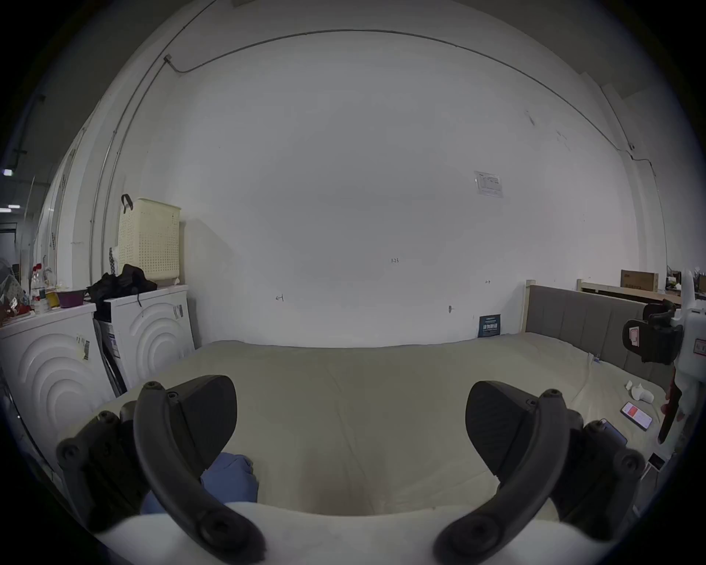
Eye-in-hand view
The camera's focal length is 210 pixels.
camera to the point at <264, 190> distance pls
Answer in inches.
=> 42.3
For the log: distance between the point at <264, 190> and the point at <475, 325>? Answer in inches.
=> 60.2
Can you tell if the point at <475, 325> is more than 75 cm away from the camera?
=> yes
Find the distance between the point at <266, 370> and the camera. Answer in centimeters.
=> 79.9
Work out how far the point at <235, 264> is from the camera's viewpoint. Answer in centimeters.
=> 111.4
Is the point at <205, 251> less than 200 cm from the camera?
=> yes
